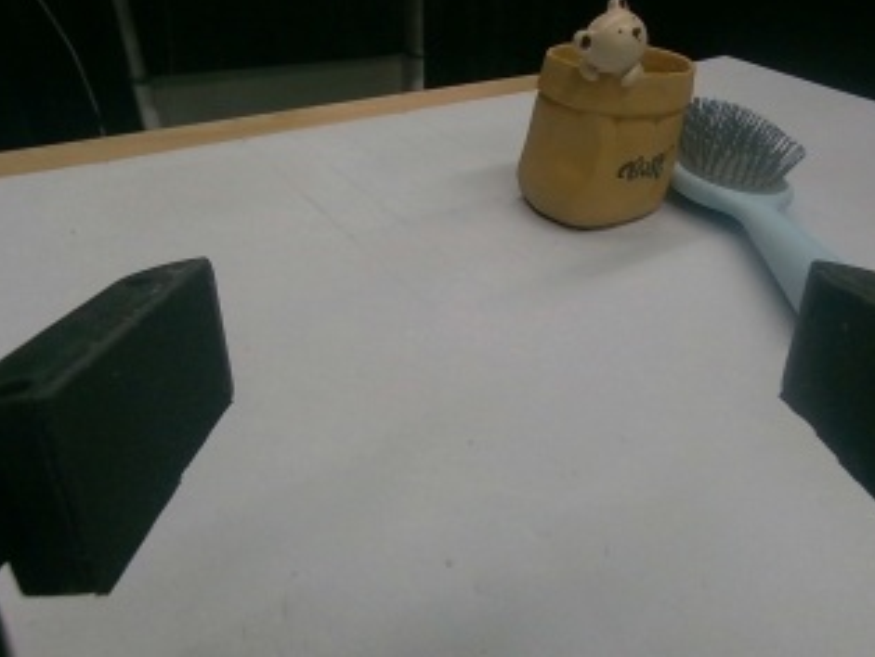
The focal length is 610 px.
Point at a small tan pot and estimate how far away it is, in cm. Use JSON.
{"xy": [606, 126], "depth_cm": 28.3}
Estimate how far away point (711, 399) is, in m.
0.22
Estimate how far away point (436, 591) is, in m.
0.15
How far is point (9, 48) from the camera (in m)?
1.28
